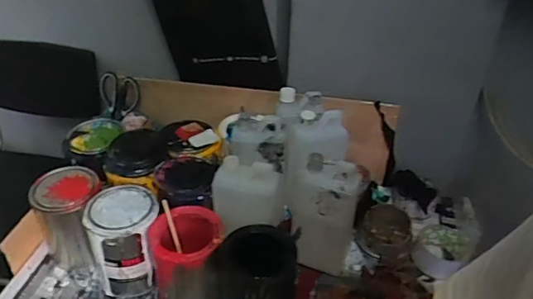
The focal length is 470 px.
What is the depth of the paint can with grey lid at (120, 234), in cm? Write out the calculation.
Edge pixels: (120, 185), (120, 297)
Actual span ≈ 18.6 cm
Span in pixels = 297 − 185 = 112 px
Distance = focal length × actual span ÷ span in pixels = 470 × 18.6 ÷ 112 = 78.1 cm
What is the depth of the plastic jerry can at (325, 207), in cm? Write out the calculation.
Edge pixels: (340, 160), (308, 267)
Actual span ≈ 19.7 cm
Span in pixels = √((340 − 308)² + (267 − 160)²) = 112 px
Distance = focal length × actual span ÷ span in pixels = 470 × 19.7 ÷ 112 = 82.7 cm
